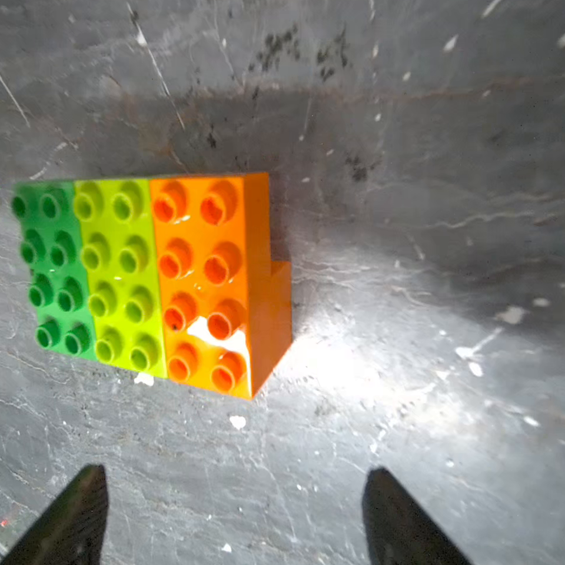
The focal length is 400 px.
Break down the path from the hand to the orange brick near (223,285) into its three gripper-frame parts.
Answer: 0.2 inches to the left, 1.2 inches up and 1.4 inches forward.
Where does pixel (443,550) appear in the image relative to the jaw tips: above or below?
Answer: Pixel (443,550) appears below the jaw tips in the image.
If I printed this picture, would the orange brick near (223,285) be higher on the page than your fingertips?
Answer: Yes.
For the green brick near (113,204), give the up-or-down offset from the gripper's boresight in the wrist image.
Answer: It's 1.9 inches up.
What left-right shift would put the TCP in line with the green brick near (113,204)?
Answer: Maybe 1.6 inches to the left.
